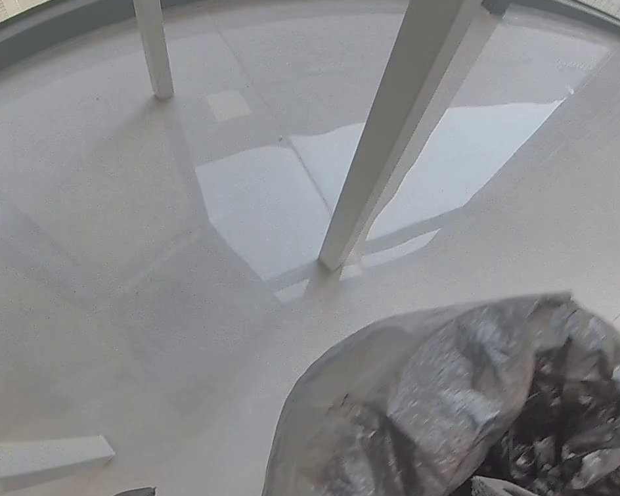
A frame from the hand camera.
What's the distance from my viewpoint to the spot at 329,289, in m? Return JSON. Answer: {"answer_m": 0.393}
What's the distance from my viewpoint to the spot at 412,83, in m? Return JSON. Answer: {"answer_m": 0.188}
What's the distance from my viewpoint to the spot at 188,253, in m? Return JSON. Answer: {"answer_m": 0.388}
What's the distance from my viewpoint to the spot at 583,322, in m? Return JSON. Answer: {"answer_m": 0.131}
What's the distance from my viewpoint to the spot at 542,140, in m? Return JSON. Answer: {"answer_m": 0.606}
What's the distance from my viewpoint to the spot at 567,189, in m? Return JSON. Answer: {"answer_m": 0.557}
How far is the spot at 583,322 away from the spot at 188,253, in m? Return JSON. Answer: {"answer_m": 0.374}
